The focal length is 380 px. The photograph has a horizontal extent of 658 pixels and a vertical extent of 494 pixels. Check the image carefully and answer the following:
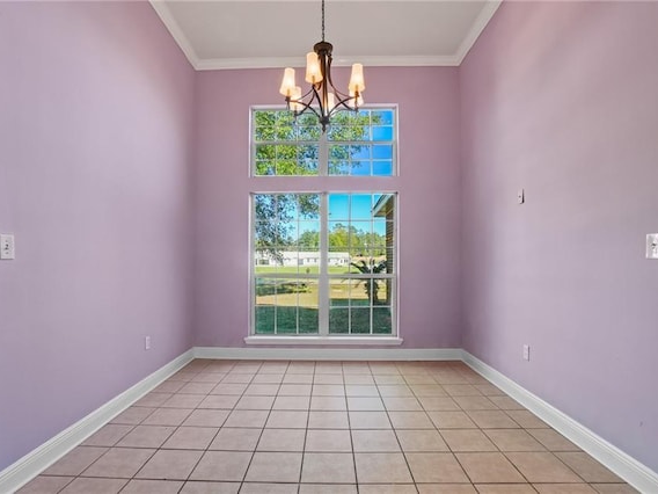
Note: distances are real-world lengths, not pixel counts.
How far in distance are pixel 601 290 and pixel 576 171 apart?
0.71 meters

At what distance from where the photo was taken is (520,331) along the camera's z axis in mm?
2896

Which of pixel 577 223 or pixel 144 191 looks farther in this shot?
pixel 144 191

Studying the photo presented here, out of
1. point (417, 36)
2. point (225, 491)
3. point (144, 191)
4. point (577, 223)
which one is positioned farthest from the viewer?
point (417, 36)

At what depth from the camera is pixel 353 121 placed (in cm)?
426

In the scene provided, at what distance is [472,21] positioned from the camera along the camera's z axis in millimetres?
3518

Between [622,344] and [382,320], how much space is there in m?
2.47

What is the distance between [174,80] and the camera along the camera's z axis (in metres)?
3.59

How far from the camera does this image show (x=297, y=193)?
4.22 metres

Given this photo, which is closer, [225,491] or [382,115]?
[225,491]

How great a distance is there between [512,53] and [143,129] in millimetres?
3002

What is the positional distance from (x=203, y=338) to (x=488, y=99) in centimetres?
371

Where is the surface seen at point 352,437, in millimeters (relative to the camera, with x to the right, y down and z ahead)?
(143, 1166, 2302)

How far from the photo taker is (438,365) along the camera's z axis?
3876 millimetres

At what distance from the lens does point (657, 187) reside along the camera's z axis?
1.73m

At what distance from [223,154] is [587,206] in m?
3.38

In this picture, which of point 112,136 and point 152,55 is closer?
point 112,136

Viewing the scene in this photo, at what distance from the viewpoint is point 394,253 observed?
166 inches

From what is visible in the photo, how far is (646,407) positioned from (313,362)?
2790 millimetres

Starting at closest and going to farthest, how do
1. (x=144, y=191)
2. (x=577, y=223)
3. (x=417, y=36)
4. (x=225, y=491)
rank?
(x=225, y=491)
(x=577, y=223)
(x=144, y=191)
(x=417, y=36)

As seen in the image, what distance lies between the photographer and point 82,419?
7.35 feet

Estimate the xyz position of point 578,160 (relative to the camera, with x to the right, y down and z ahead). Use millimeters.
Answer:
(1470, -509, 2244)

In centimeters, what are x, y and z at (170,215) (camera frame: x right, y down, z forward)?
(-148, -30, 349)
